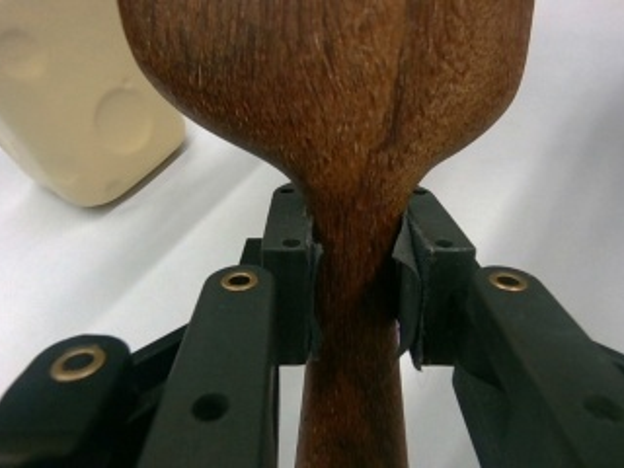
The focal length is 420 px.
[INFO] depth reading for point (6, 312): 0.205 m
[INFO] point (482, 248) or point (383, 431) farther away: point (482, 248)
[INFO] farther-by point (564, 143) vs point (385, 285): 0.132 m
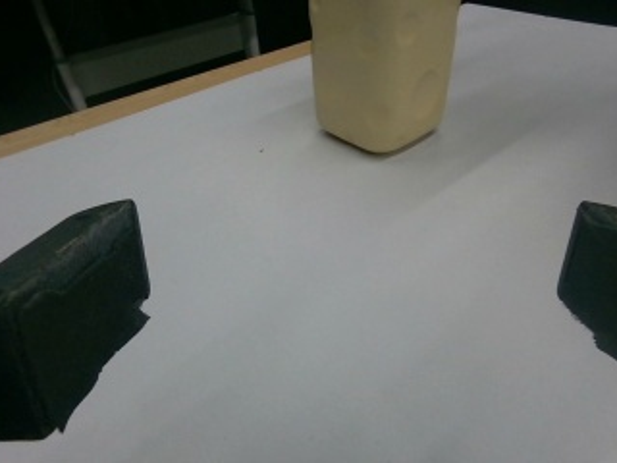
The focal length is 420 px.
[INFO] depth reading for point (521, 386): 0.169 m
[INFO] point (479, 421) or point (166, 120) farther away: point (166, 120)
[INFO] farther-by point (110, 35) vs point (157, 244): 1.388 m
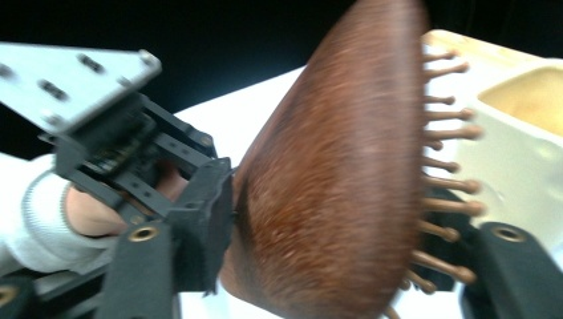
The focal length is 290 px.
[INFO] depth reading for point (268, 40): 0.965 m
[INFO] point (59, 231) or point (235, 148) farther away: point (235, 148)
[INFO] farther-by point (165, 137) vs point (48, 71): 0.054 m
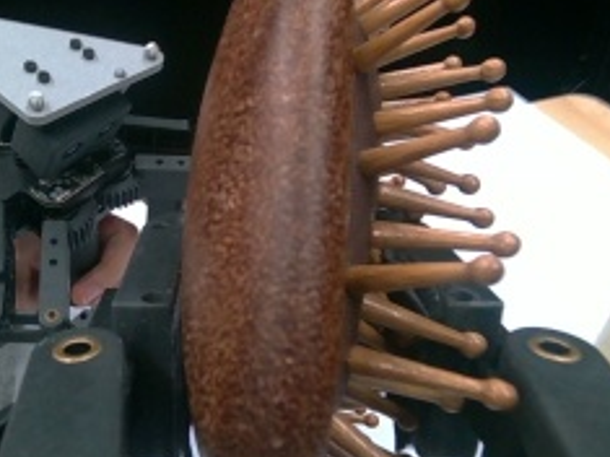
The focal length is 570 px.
[INFO] depth reading for point (608, 97): 1.472 m
[INFO] point (97, 157) or point (229, 318) farther away: point (97, 157)
[INFO] farther-by point (138, 198) vs point (227, 325): 0.192 m
